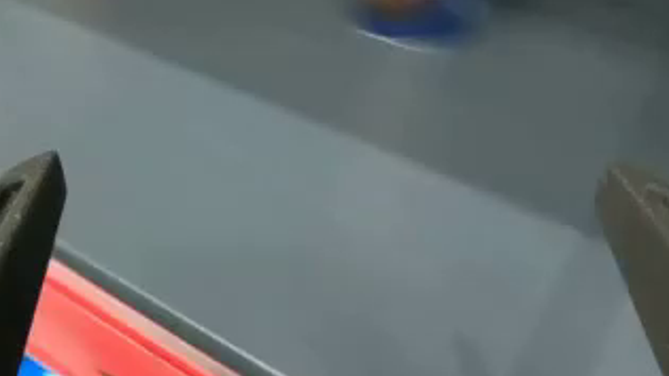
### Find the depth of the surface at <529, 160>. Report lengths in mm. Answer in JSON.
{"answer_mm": 269}

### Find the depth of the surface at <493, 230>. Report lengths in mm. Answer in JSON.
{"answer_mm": 244}

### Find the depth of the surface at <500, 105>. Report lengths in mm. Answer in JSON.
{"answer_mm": 291}

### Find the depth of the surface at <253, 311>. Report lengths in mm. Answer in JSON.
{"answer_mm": 218}

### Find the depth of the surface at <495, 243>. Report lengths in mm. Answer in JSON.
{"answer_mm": 240}

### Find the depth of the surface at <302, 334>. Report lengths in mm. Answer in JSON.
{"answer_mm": 213}

